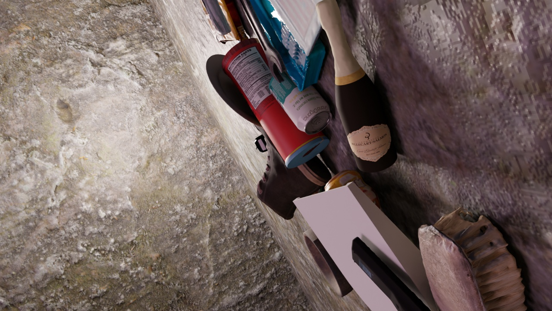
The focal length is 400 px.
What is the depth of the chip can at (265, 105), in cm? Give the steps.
Opposite edges: (230, 48), (311, 160)
Actual size parallel to the image plane: about 22.9 cm
Apparent size = sqrt((311 - 230)^2 + (160 - 48)^2) = 138 px
Distance = focal length * actual size / apparent size = 400 * 22.9 / 138 = 66.4 cm
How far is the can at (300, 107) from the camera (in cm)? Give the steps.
Opposite edges: (283, 73), (324, 128)
Actual size parallel to the image plane: about 10.0 cm
Apparent size = sqrt((324 - 283)^2 + (128 - 73)^2) = 69 px
Distance = focal length * actual size / apparent size = 400 * 10.0 / 69 = 58.0 cm
